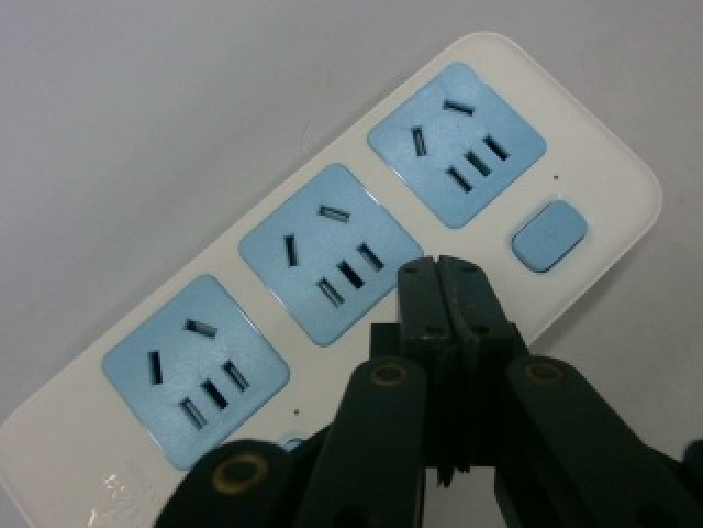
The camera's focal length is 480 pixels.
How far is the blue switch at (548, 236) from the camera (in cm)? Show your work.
True size ≈ 1.9 cm
Edge pixels: (523, 262), (576, 209)
Size in the image = √((576 − 523)² + (262 − 209)²) = 75 px
Depth = focal length × true size / size in the image = 480 × 1.9 / 75 = 12.2 cm
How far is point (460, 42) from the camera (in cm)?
13.1
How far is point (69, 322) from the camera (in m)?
0.146
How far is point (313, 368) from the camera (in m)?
0.112
